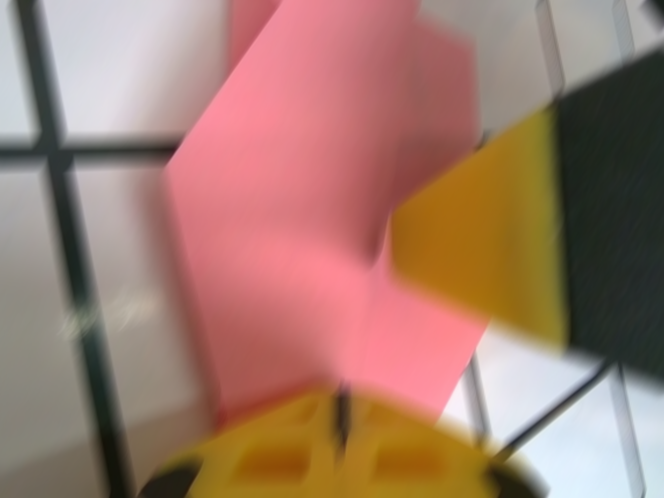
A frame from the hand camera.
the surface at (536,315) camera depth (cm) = 6.5
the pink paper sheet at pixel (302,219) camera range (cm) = 9.8
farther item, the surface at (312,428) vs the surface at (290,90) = surface at (290,90)
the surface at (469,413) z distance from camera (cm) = 13.8
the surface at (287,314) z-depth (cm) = 9.5
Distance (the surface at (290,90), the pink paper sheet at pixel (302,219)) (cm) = 2.9
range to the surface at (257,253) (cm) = 9.2
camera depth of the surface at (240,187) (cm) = 9.2
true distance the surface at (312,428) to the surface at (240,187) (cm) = 4.7
